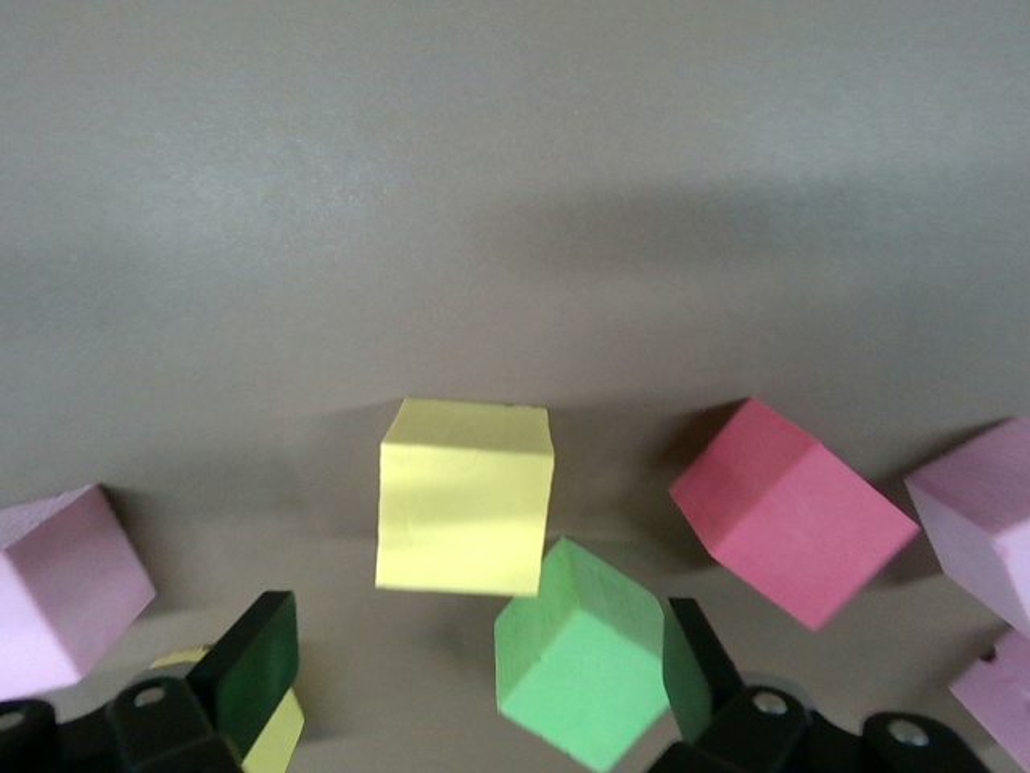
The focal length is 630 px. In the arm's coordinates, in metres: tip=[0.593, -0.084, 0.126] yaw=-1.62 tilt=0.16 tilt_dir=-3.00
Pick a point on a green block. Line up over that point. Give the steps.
Green block: at (576, 644)
Going straight down, the gripper lands at: (486, 511)
Error right in the picture ≈ 0.035 m
Error up in the picture ≈ -0.061 m
Picture right, in the arm's axes = (cos(yaw), sin(yaw)) = (cos(-1.62), sin(-1.62)) = (-0.049, -0.999)
Picture up, in the arm's axes = (-sin(yaw), cos(yaw)) = (0.999, -0.049)
Move = error right · picture right + error up · picture up = 0.035 · (-0.049, -0.999) + (-0.061) · (0.999, -0.049) = (-0.063, -0.032) m
New position = tip + move = (0.593, -0.084) + (-0.063, -0.032) = (0.530, -0.116) m
Length of the move = √((-0.063)² + (-0.032)²) = 0.071 m
Lined up already (within 0.02 m)? 0.071 ≥ 0.02, so no
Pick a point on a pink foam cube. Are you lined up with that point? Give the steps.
Pink foam cube: at (971, 495)
Going straight down, the gripper lands at: (486, 511)
Error right in the picture ≈ 0.212 m
Error up in the picture ≈ -0.014 m (measured parallel to the ground, though from here the point appears above the landing spot)
Picture right, in the arm's axes = (cos(yaw), sin(yaw)) = (cos(-1.62), sin(-1.62)) = (-0.049, -0.999)
Picture up, in the arm's axes = (-sin(yaw), cos(yaw)) = (0.999, -0.049)
Move = error right · picture right + error up · picture up = 0.212 · (-0.049, -0.999) + (-0.014) · (0.999, -0.049) = (-0.024, -0.211) m
New position = tip + move = (0.593, -0.084) + (-0.024, -0.211) = (0.569, -0.295) m
Length of the move = √((-0.024)² + (-0.211)²) = 0.212 m
Lined up (within 0.02 m)? 0.212 ≥ 0.02, so no
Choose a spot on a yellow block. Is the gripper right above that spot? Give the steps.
Yellow block: at (467, 467)
Going straight down, the gripper lands at: (486, 511)
Error right in the picture ≈ -0.006 m
Error up in the picture ≈ 0.018 m
Picture right, in the arm's axes = (cos(yaw), sin(yaw)) = (cos(-1.62), sin(-1.62)) = (-0.049, -0.999)
Picture up, in the arm's axes = (-sin(yaw), cos(yaw)) = (0.999, -0.049)
Move = error right · picture right + error up · picture up = -0.006 · (-0.049, -0.999) + 0.018 · (0.999, -0.049) = (0.018, 0.005) m
New position = tip + move = (0.593, -0.084) + (0.018, 0.005) = (0.611, -0.079) m
Length of the move = √(0.018² + 0.005²) = 0.019 m
Lined up (within 0.02 m)? 0.019 < 0.02, so yes
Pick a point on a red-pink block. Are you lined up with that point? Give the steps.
Red-pink block: at (774, 506)
Going straight down, the gripper lands at: (486, 511)
Error right in the picture ≈ 0.110 m
Error up in the picture ≈ -0.003 m
Picture right, in the arm's axes = (cos(yaw), sin(yaw)) = (cos(-1.62), sin(-1.62)) = (-0.049, -0.999)
Picture up, in the arm's axes = (-sin(yaw), cos(yaw)) = (0.999, -0.049)
Move = error right · picture right + error up · picture up = 0.110 · (-0.049, -0.999) + (-0.003) · (0.999, -0.049) = (-0.008, -0.110) m
New position = tip + move = (0.593, -0.084) + (-0.008, -0.110) = (0.585, -0.194) m
Length of the move = √((-0.008)² + (-0.110)²) = 0.110 m
Lined up (within 0.02 m)? 0.110 ≥ 0.02, so no
